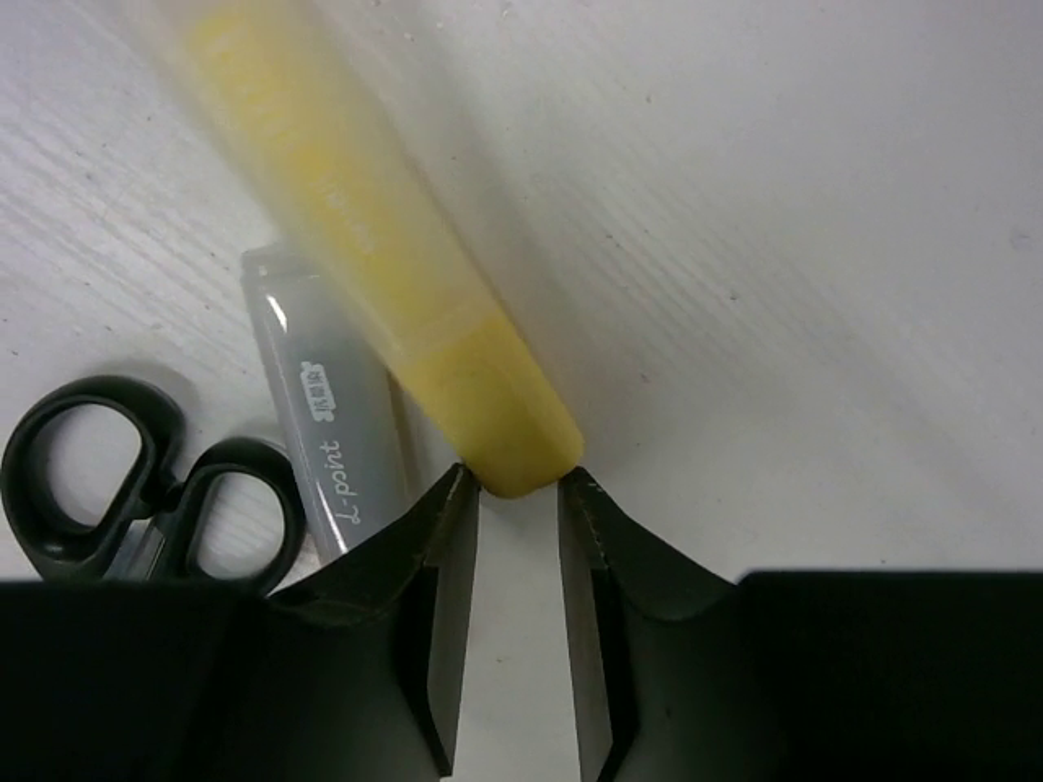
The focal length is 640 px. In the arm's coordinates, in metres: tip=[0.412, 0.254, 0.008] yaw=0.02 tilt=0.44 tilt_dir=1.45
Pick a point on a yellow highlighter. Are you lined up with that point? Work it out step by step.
Yellow highlighter: pixel (295, 118)
Where the gripper would land: (515, 478)
Error right in the image ≈ -0.035 m
Error up in the image ≈ 0.078 m
Image right, in the arm's axes = (cos(yaw), sin(yaw)) = (cos(0.02), sin(0.02)) = (1.000, 0.020)
Image up, in the arm's axes = (-sin(yaw), cos(yaw)) = (-0.020, 1.000)
Move = error right × image right + error up × image up = -0.035 × (1.000, 0.020) + 0.078 × (-0.020, 1.000) = (-0.037, 0.077) m
New position = tip + move = (0.412, 0.254) + (-0.037, 0.077) = (0.375, 0.331) m
Length of the move = √((-0.037)² + 0.077²) = 0.085 m
Lined up (within 0.02 m)? 0.085 ≥ 0.02, so no
